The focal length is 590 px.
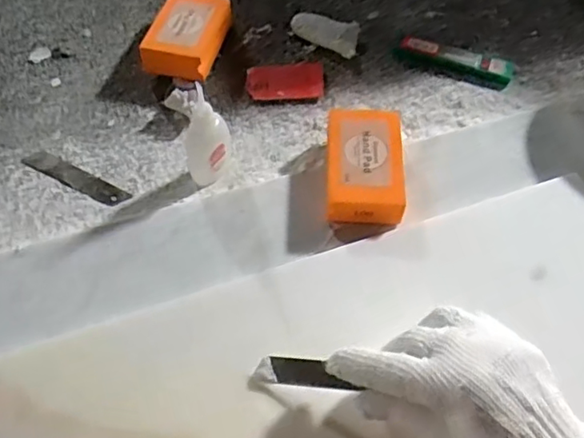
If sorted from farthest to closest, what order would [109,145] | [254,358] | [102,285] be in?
[109,145]
[102,285]
[254,358]

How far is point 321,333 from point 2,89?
376mm

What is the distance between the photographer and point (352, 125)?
1.560 feet

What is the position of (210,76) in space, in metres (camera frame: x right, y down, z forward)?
(-0.077, -0.135, 0.555)

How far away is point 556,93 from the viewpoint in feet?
1.804

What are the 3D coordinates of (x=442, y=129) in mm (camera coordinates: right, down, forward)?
(135, -81, 525)

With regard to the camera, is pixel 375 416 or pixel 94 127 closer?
pixel 375 416

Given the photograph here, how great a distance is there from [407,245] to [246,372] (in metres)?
0.156

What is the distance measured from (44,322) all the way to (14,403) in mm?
62

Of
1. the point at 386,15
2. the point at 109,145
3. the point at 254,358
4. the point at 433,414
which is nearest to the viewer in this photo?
the point at 433,414

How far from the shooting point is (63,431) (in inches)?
14.62

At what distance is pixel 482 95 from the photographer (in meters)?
0.545

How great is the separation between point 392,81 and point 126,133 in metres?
0.251

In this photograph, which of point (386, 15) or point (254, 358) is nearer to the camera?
point (254, 358)

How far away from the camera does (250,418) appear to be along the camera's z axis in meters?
0.379

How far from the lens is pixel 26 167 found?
1.622ft

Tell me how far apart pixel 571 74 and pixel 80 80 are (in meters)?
0.469

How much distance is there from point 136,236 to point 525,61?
1.313ft

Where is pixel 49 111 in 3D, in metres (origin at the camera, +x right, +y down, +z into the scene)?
(-0.220, -0.097, 0.530)

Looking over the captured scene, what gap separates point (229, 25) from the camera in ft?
1.908

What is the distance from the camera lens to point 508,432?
0.302m

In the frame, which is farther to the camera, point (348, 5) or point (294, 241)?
point (348, 5)

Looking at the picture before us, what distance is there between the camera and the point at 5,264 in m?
0.441
